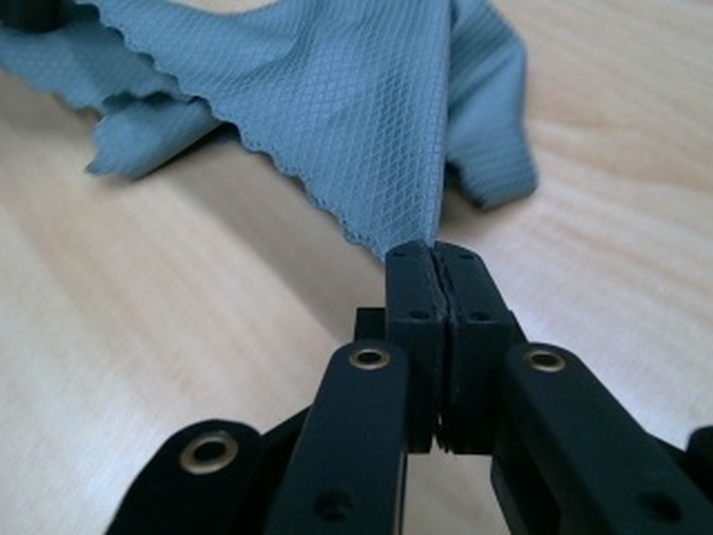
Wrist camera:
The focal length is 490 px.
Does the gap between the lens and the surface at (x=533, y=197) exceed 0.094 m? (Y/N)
Y
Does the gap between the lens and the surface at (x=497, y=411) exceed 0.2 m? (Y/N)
N
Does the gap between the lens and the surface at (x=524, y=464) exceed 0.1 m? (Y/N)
N
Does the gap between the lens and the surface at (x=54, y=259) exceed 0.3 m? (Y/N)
N
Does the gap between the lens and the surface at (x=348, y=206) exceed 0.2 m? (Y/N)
N
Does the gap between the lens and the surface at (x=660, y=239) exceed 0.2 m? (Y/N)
N
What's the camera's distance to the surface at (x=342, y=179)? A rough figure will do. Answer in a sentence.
The surface at (x=342, y=179) sits about 0.14 m away.
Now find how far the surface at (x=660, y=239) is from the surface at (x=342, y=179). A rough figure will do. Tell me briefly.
About 0.10 m.
